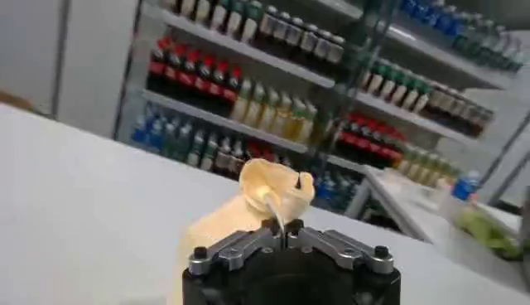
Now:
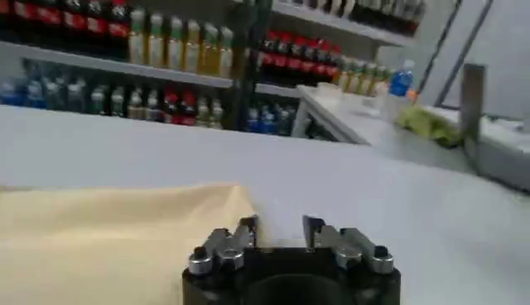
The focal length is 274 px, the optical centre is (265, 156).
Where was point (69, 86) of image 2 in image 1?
[181, 128]
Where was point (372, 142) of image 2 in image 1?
[430, 237]
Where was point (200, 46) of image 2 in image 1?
[288, 116]
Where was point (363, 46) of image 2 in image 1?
[425, 136]
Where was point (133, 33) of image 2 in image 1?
[239, 98]
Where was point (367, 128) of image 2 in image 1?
[428, 223]
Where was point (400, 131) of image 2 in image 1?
[458, 231]
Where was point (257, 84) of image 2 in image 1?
[328, 155]
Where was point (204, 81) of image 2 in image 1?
[284, 144]
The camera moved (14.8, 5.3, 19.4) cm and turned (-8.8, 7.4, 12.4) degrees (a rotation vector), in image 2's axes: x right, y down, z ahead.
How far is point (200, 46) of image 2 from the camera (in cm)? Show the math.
Match in image 1: (288, 116)
Lens distortion: small
Without the rotation = (288, 116) rotated by (8.8, -7.4, -12.4) degrees = (239, 72)
Disparity in x = 239 - 200 = 39 px
Pixels from centre = 239 - 265 = -26 px
Depth = (focal length * move right - pixels from centre * move ahead) / disparity = (274 * 14.8 - (-26) * 19.4) / 39 = (4055.2 - (-504.4)) / 39 = 4559.6 / 39 = 116.9 cm
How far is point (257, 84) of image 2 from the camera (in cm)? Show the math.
Match in image 1: (328, 155)
Lens distortion: small
Without the rotation = (328, 155) rotated by (8.8, -7.4, -12.4) degrees = (286, 104)
Disparity in x = 286 - 257 = 29 px
Pixels from centre = 286 - 265 = 21 px
Depth = (focal length * move right - pixels from centre * move ahead) / disparity = (274 * 14.8 - 21 * 19.4) / 29 = (4055.2 - 407.4) / 29 = 3647.8 / 29 = 125.8 cm
